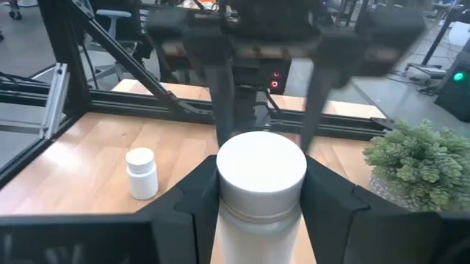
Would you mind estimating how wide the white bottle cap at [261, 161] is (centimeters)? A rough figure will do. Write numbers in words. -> three centimetres
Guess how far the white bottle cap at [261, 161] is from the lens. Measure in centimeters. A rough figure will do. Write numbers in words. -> nine centimetres
